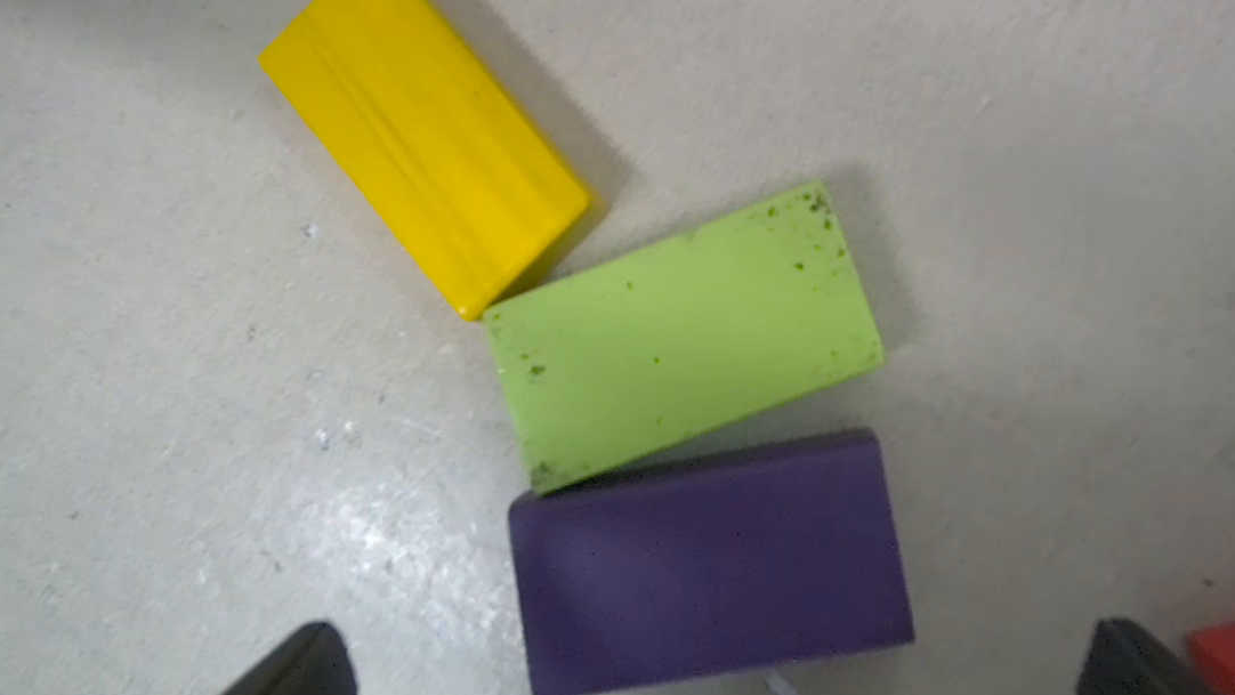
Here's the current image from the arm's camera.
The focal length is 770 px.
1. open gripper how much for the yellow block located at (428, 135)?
0.029 m
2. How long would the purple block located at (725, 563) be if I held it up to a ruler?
0.061 m
